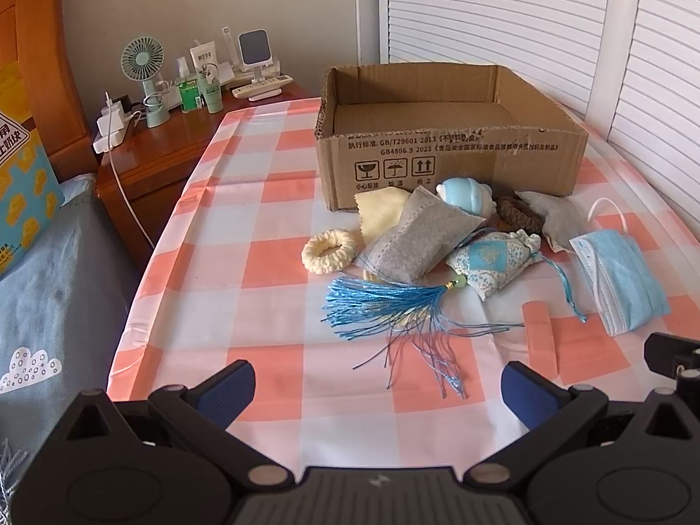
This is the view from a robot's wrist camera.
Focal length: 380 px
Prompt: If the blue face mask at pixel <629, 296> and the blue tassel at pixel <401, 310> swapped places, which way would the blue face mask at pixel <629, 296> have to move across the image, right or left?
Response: left

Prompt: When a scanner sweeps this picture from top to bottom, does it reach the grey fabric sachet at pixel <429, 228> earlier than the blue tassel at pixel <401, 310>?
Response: yes

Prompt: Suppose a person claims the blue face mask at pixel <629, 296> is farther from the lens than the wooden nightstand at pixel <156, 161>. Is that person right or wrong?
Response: wrong

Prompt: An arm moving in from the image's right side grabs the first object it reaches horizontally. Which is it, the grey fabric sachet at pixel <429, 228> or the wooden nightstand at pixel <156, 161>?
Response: the grey fabric sachet

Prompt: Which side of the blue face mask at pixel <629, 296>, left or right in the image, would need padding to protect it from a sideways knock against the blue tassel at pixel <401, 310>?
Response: left

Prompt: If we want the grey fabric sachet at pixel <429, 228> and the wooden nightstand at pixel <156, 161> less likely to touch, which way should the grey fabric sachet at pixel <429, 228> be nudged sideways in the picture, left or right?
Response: right

